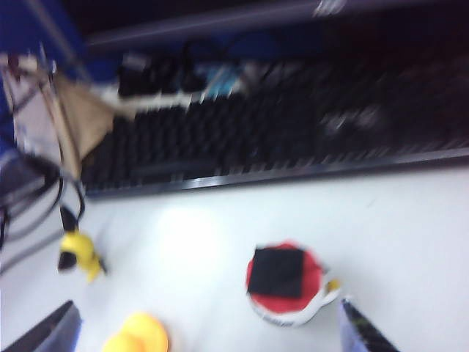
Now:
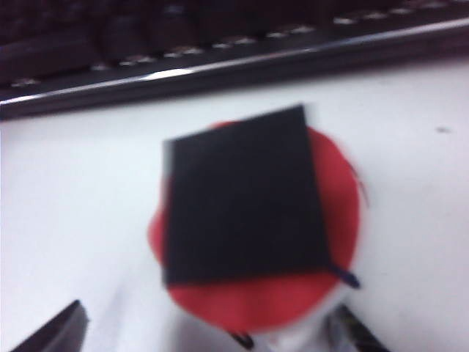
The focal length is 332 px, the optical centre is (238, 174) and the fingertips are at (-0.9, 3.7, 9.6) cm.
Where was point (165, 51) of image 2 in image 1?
[247, 171]
